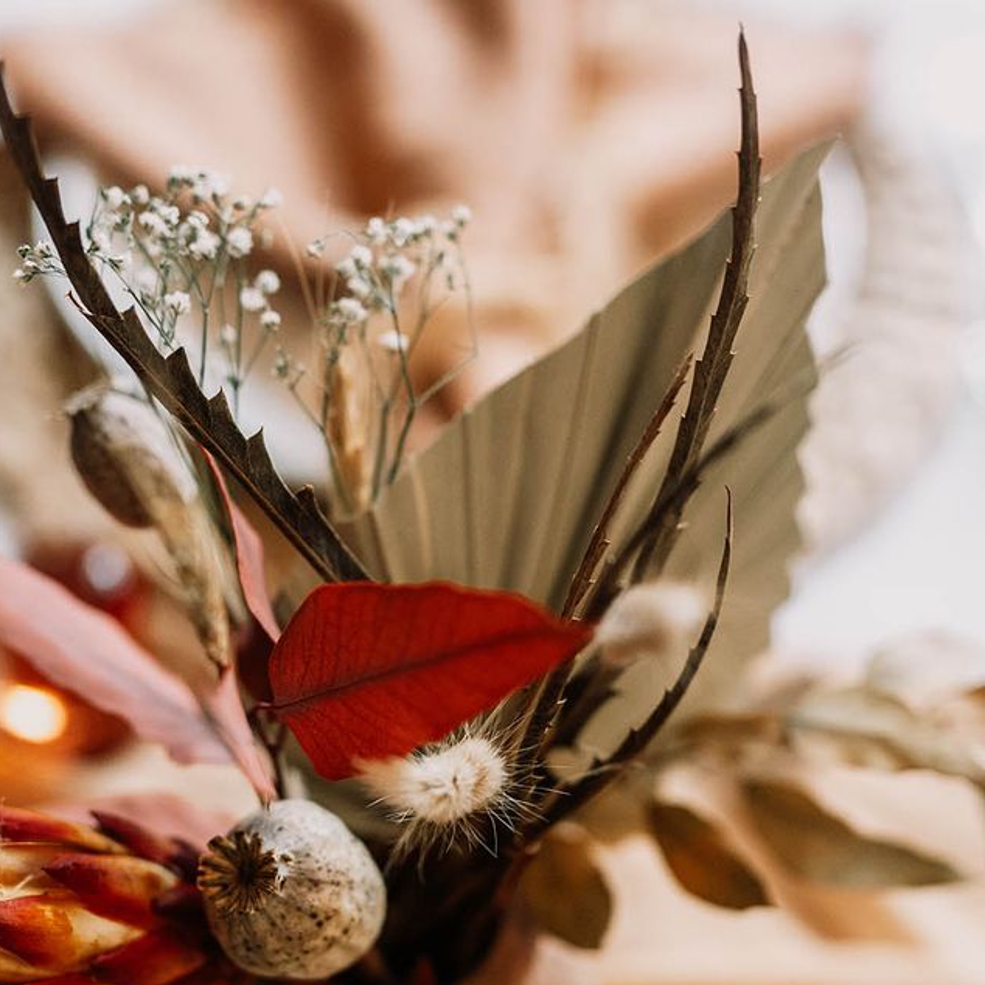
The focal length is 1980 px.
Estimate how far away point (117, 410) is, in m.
0.467
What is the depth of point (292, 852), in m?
0.424
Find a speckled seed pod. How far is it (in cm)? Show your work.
Position in the image: (292, 892)
Edge pixels: (210, 844), (375, 942)
Size in pixels = √((375 - 210)² + (942 - 844)²) = 192 px
True size ≈ 4.1 cm
Distance = focal length × true size / size in pixels = 1980 × 4.1 / 192 = 42.3 cm
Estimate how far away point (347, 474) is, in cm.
48.0
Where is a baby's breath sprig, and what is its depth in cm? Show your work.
Position in the image: (384, 342)
Edge pixels: (347, 504), (412, 218)
Size in pixels = √((412 - 347)² + (504 - 218)²) = 293 px
True size ≈ 7.0 cm
Distance = focal length × true size / size in pixels = 1980 × 7.0 / 293 = 47.3 cm
